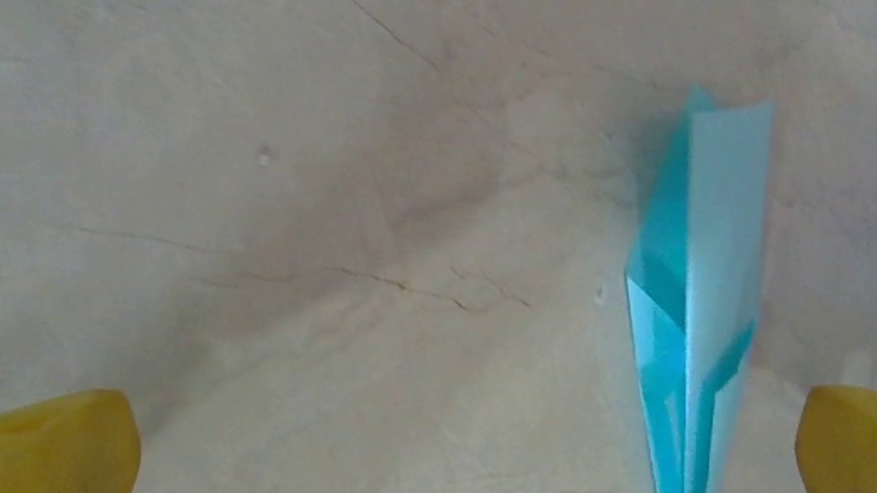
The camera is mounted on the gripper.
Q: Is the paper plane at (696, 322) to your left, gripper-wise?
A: no
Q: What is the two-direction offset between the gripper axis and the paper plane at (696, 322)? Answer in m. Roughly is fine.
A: 0.09 meters right and 0.08 meters down
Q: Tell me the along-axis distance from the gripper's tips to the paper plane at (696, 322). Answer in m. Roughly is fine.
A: 0.13 meters
